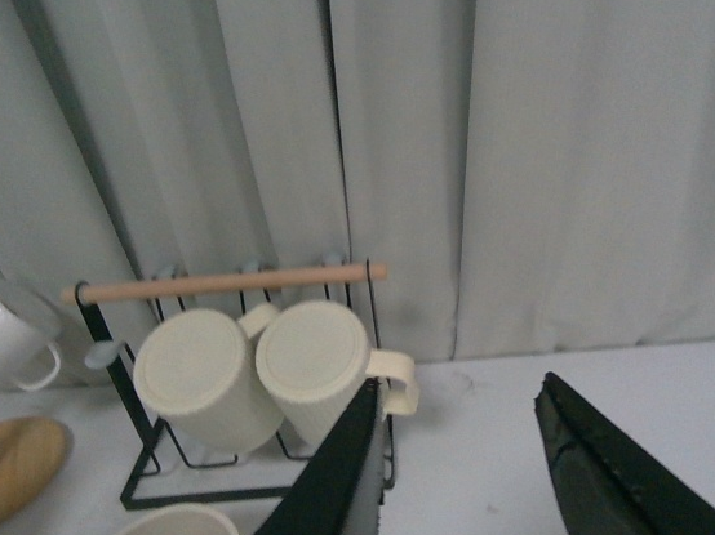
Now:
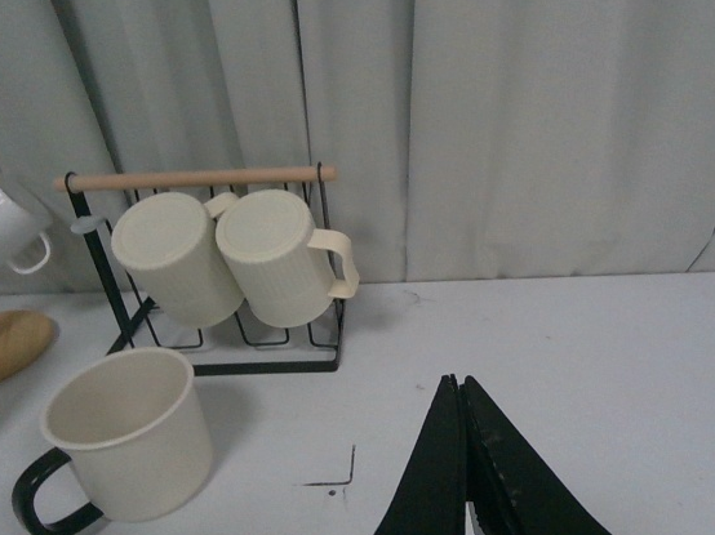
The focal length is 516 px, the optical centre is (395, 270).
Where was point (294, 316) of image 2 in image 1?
hidden
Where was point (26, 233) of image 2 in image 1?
[32, 348]
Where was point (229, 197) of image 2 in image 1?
[266, 311]
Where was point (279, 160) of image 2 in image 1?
[316, 248]
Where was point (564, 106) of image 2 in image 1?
[641, 174]
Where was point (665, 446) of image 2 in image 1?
out of view
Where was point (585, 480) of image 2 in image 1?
out of view
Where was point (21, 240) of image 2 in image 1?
[26, 355]
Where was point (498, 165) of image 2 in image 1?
[564, 240]
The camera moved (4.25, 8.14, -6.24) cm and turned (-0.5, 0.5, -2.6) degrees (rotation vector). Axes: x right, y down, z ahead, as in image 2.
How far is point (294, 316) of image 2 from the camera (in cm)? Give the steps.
Match in image 1: hidden, so can't triangulate
Depth ≈ 44.1 cm
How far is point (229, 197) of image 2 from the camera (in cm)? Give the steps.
Match in image 1: (266, 311)
Lens distortion: small
Corrected for the turn = (266, 311) rotated by (0.5, -0.5, 2.6) degrees = (260, 301)
Disparity in y = 301 - 197 = 104 px
Pixels from centre = 301 - 270 = 31 px
Depth = (focal length * move down - pixels from centre * move ahead) / disparity = (516 * 8.14 - 31 * (-6.24)) / 104 = (4200.24 - (-193.44)) / 104 = 4393.68 / 104 = 42.2 cm
